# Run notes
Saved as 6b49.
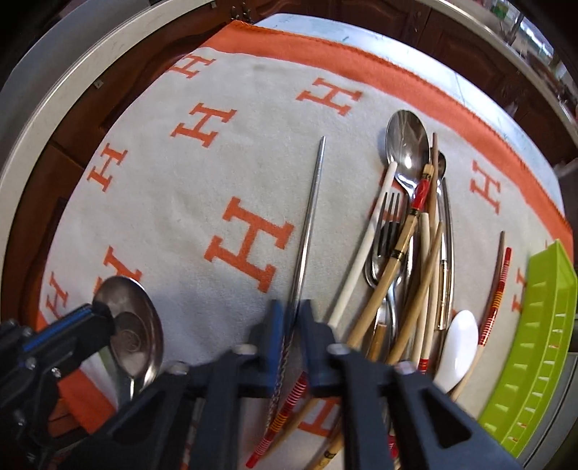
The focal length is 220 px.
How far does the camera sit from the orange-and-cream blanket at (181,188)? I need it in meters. 0.136m
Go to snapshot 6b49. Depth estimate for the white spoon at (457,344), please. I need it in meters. 0.101m
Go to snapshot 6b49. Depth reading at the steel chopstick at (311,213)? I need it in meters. 0.132m
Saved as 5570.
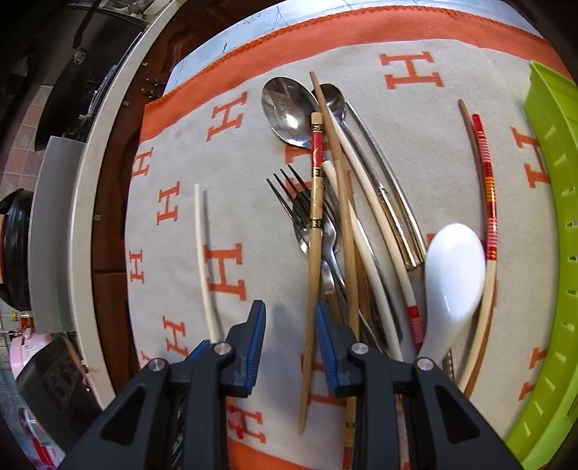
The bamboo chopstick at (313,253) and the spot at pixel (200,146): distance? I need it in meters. 0.160m
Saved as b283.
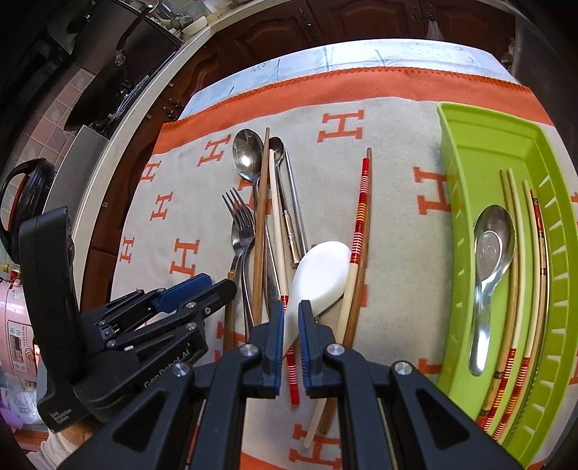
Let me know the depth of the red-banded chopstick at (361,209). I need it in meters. 0.149m
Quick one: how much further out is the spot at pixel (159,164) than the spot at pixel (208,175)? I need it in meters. 0.074m
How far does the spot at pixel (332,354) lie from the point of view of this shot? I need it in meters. 0.076m
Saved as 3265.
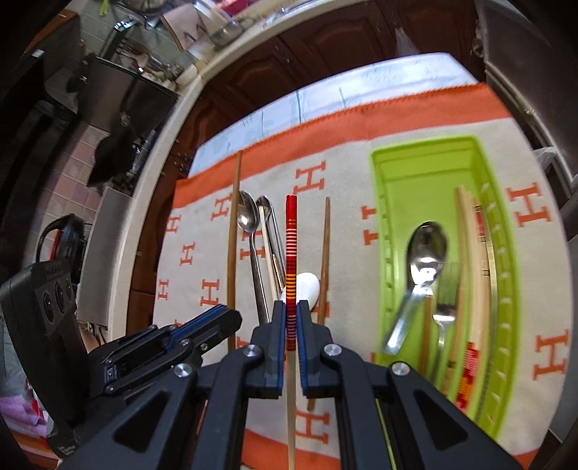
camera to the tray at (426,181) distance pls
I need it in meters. 0.183m
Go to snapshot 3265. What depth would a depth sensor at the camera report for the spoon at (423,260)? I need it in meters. 0.161m
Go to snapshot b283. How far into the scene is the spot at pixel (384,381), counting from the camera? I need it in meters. 0.064m
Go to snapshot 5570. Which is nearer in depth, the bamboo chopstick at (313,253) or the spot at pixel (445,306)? The spot at pixel (445,306)
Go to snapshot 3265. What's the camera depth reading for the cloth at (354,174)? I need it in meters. 0.234m
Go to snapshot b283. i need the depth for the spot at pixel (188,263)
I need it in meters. 0.219m
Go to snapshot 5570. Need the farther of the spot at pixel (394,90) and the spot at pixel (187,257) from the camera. The spot at pixel (187,257)
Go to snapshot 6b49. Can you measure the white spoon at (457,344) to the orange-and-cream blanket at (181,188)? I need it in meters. 0.212m
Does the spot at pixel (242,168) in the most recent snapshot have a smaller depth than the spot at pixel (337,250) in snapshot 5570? No
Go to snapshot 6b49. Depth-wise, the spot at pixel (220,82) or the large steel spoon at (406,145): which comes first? The large steel spoon at (406,145)
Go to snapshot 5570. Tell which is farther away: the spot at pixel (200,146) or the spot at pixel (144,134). The spot at pixel (144,134)
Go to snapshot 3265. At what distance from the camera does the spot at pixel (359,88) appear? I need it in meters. 0.277m
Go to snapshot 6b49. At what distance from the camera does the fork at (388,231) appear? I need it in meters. 0.122m
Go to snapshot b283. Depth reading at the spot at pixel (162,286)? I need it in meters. 0.229m
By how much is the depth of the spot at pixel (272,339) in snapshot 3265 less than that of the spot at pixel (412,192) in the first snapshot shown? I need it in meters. 0.046m
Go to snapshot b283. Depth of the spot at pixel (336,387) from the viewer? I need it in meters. 0.066m
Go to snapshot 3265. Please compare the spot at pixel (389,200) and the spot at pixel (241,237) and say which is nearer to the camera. The spot at pixel (389,200)
